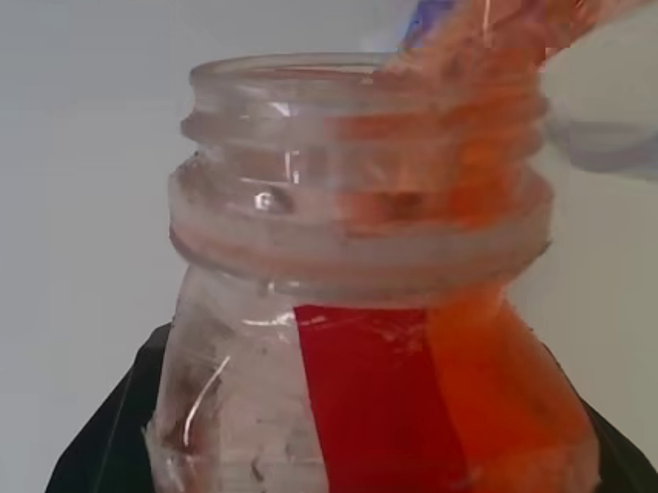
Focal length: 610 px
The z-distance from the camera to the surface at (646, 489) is 7.0 cm.
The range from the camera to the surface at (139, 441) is 6.5 cm.
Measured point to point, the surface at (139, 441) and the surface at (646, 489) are 5.7 cm apart.
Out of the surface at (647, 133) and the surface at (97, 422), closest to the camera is the surface at (97, 422).
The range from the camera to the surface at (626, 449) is 7.4 cm.
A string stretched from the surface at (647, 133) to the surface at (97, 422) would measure 34.5 cm.
